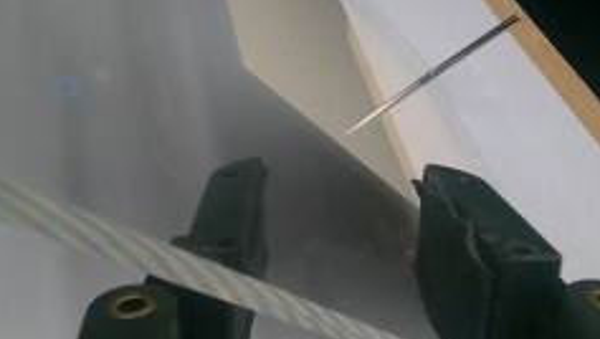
Depth reading at the spot at pixel (74, 322) (cm)? 18
Depth reading at the spot at pixel (555, 196) (cm)? 35
Depth reading at the spot at pixel (598, 201) (cm)? 37
Depth reading at the spot at pixel (421, 16) (cm)? 45
Depth reading at the spot at pixel (596, 188) (cm)? 38
Depth reading at the spot at pixel (540, 261) (cm)? 7
